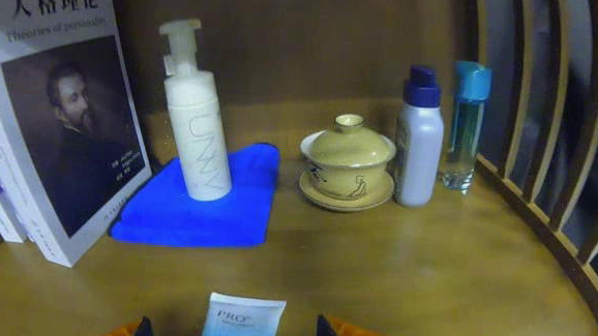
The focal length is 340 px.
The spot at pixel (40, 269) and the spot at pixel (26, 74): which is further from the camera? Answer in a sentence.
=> I think the spot at pixel (40, 269).
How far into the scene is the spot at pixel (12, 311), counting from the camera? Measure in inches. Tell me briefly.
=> About 6.7 inches from the camera.
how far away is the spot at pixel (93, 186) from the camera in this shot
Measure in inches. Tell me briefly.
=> 10.3 inches, roughly.
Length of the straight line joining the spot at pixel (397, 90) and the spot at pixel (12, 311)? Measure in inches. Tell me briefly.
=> Roughly 18.1 inches in a straight line.
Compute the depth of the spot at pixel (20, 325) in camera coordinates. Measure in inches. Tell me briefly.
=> Around 6.3 inches.
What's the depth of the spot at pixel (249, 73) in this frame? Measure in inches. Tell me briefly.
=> About 14.2 inches from the camera.
